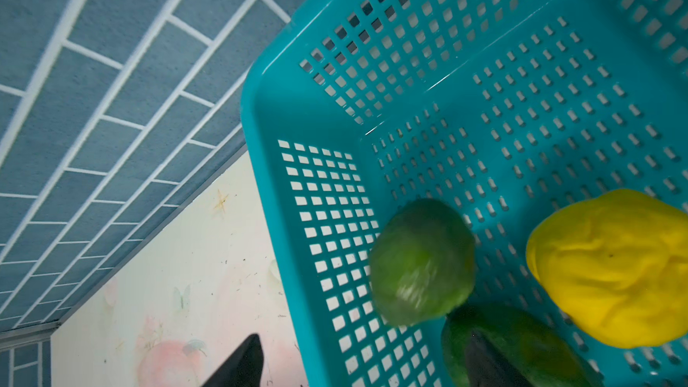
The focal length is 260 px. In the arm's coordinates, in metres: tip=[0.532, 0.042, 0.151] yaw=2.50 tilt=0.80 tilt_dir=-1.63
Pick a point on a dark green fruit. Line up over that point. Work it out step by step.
Dark green fruit: at (544, 355)
Where the gripper would land: (402, 313)
Offset right in the image ≈ 0.063 m
Offset up in the image ≈ -0.017 m
Image right, in the arm's axes = (cos(yaw), sin(yaw)) = (cos(2.50), sin(2.50)) = (-0.801, 0.598)
Image up, in the arm's axes = (-sin(yaw), cos(yaw)) = (-0.598, -0.801)
Move = offset right · image right + offset up · image up = 0.063 · (-0.801, 0.598) + (-0.017) · (-0.598, -0.801) = (-0.040, 0.051) m
Goal = tip + move = (0.532, 0.042) + (-0.040, 0.051) = (0.492, 0.093) m
Length of the move = √((-0.040)² + 0.051²) = 0.065 m
Lined up already (within 0.02 m)? 0.065 ≥ 0.02, so no
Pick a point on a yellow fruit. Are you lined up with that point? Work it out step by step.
Yellow fruit: at (629, 267)
Where the gripper would land: (402, 313)
Offset right in the image ≈ 0.096 m
Offset up in the image ≈ 0.024 m
Image right, in the arm's axes = (cos(yaw), sin(yaw)) = (cos(2.50), sin(2.50)) = (-0.801, 0.598)
Image up, in the arm's axes = (-sin(yaw), cos(yaw)) = (-0.598, -0.801)
Move = offset right · image right + offset up · image up = 0.096 · (-0.801, 0.598) + 0.024 · (-0.598, -0.801) = (-0.091, 0.038) m
Goal = tip + move = (0.532, 0.042) + (-0.091, 0.038) = (0.441, 0.080) m
Length of the move = √((-0.091)² + 0.038²) = 0.099 m
Lined up (within 0.02 m)? 0.099 ≥ 0.02, so no
